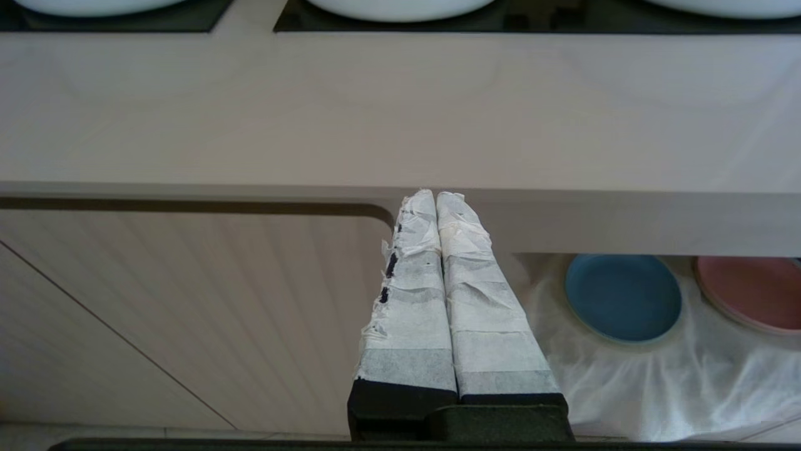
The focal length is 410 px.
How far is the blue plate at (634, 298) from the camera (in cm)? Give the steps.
Actual span: about 18.1 cm
Edge pixels: (568, 297), (681, 300)
Apparent span = sqrt((681 - 568)^2 + (300 - 297)^2) = 113 px
Depth = focal length * actual span / apparent span = 410 * 18.1 / 113 = 65.7 cm
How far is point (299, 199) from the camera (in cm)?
33.6
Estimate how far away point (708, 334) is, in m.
0.668
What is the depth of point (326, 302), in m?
0.462
